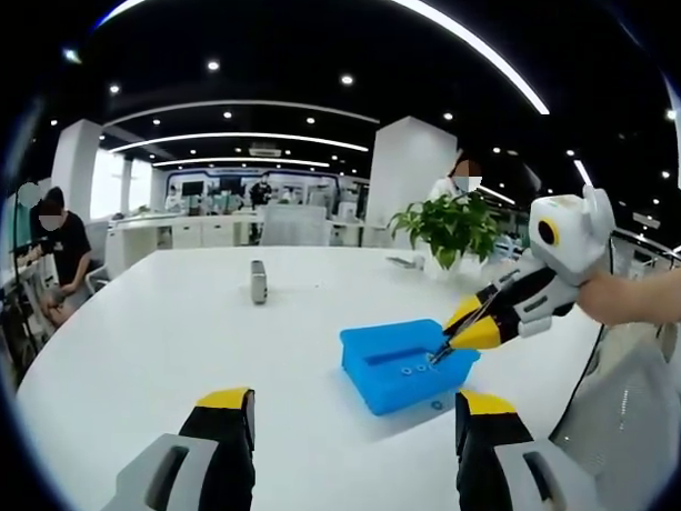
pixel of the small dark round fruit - not in view
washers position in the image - 421,369
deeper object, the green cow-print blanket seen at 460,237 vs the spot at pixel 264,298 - not in the image
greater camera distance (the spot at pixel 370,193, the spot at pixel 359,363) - the spot at pixel 370,193
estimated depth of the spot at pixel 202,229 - 224.6 cm
